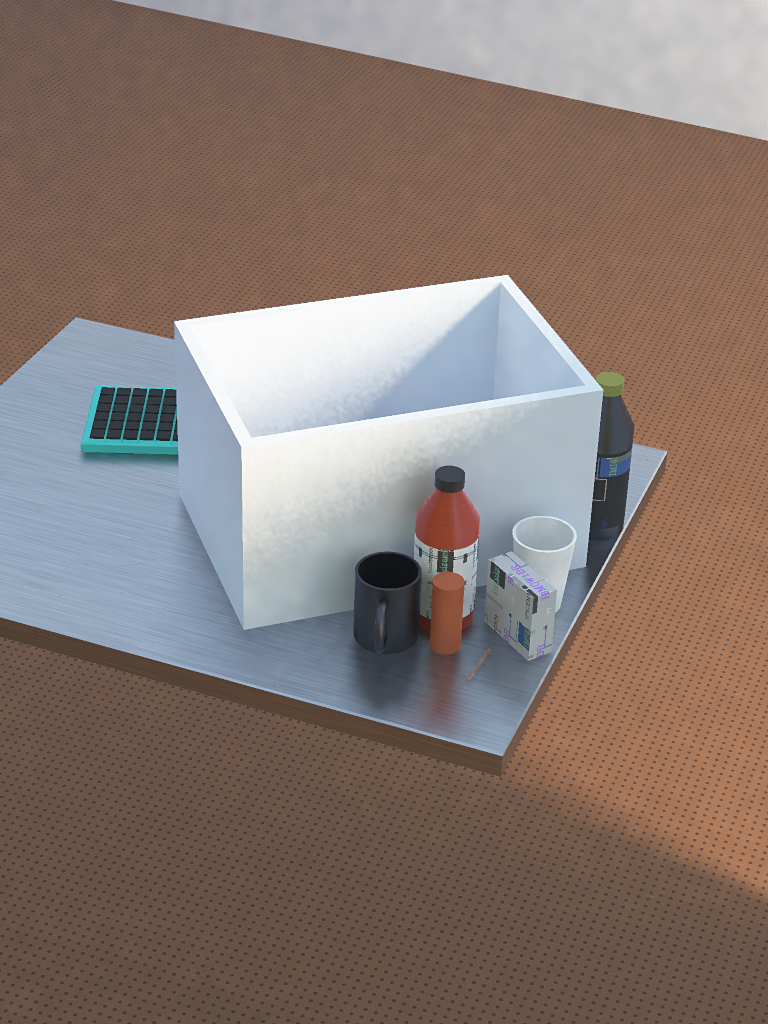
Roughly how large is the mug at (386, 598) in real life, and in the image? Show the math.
Real span ~ 10.2 cm
Opposite edges: (384, 653), (389, 552)
Apparent span = sqrt((389 - 384)**2 + (653 - 552)**2) = 101 px
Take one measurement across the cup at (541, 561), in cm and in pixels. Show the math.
Real span ~ 5.3 cm
Opposite edges: (518, 556), (568, 568)
Apparent span = sqrt((568 - 518)**2 + (568 - 556)**2) = 51 px
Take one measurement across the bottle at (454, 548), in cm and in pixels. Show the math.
Real span ~ 6.3 cm
Opposite edges: (414, 547), (477, 550)
Apparent span = sqrt((477 - 414)**2 + (550 - 547)**2) = 63 px
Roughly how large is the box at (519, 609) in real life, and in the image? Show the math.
Real span ~ 9.0 cm
Opposite edges: (517, 650), (523, 561)
Apparent span = sqrt((523 - 517)**2 + (650 - 561)**2) = 89 px
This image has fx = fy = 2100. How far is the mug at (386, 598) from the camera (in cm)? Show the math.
Distance = focal length * real span / apparent span = 2100 * 10.2 / 101 = 212.1 cm
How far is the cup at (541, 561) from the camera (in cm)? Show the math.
Distance = focal length * real span / apparent span = 2100 * 5.3 / 51 = 218.2 cm
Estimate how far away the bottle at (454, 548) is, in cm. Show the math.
Distance = focal length * real span / apparent span = 2100 * 6.3 / 63 = 210.0 cm
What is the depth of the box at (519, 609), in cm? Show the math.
Distance = focal length * real span / apparent span = 2100 * 9.0 / 89 = 212.4 cm
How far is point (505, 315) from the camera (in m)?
2.320
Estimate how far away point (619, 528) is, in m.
2.299
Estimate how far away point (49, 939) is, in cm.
271.8
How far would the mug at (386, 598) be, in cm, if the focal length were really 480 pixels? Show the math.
Distance = focal length * real span / apparent span = 480 * 10.2 / 101 = 48.5 cm
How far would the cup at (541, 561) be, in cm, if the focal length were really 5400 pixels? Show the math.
Distance = focal length * real span / apparent span = 5400 * 5.3 / 51 = 561.2 cm
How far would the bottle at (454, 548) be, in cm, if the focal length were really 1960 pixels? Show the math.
Distance = focal length * real span / apparent span = 1960 * 6.3 / 63 = 196.0 cm
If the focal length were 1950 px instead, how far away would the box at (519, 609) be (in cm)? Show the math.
Distance = focal length * real span / apparent span = 1950 * 9.0 / 89 = 197.2 cm
